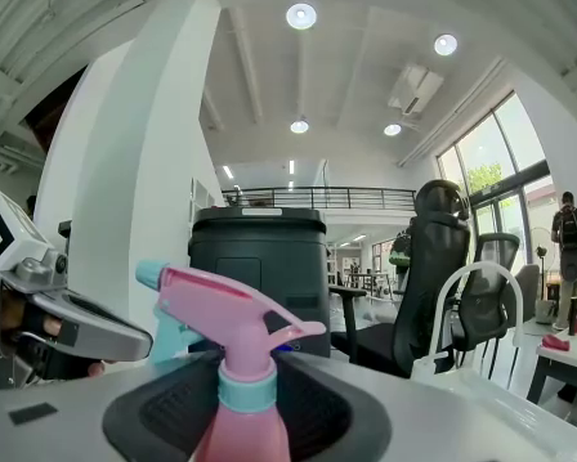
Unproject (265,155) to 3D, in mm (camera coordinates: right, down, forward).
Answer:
(-618, -2257, 5579)

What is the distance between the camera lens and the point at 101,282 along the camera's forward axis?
25.8 centimetres

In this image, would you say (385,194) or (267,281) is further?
(385,194)

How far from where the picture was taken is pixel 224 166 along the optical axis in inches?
223.07

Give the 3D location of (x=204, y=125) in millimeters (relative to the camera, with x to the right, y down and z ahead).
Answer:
(-2342, -3155, 5007)

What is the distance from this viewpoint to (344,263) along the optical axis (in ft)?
19.648

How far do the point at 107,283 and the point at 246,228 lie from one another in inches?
17.43

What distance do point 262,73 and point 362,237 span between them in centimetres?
530.3

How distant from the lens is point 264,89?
434.4 centimetres

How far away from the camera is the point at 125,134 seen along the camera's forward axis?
317 millimetres

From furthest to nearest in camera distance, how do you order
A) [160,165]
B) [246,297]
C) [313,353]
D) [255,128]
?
[255,128], [313,353], [160,165], [246,297]

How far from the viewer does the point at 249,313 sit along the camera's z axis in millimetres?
88

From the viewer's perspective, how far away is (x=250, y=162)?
5602 millimetres

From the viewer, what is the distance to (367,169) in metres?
6.014

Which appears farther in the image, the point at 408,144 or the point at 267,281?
the point at 408,144

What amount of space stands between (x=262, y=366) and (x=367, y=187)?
662.8 cm

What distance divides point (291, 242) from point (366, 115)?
19.556 ft

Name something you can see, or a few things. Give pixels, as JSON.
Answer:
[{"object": "bottle", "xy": [237, 460]}]
